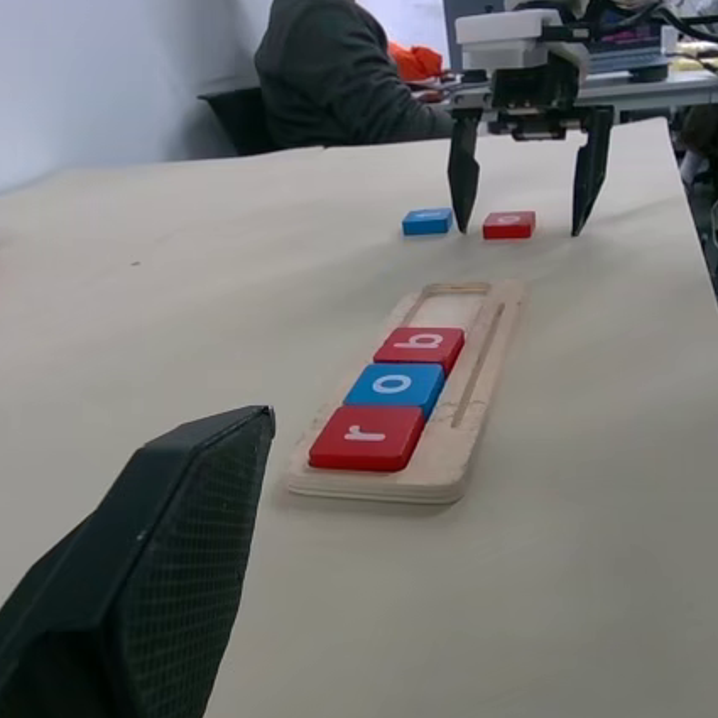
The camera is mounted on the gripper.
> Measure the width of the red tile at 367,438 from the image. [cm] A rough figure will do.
3
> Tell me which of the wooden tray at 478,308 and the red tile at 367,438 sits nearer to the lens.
red tile
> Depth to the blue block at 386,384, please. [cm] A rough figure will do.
23
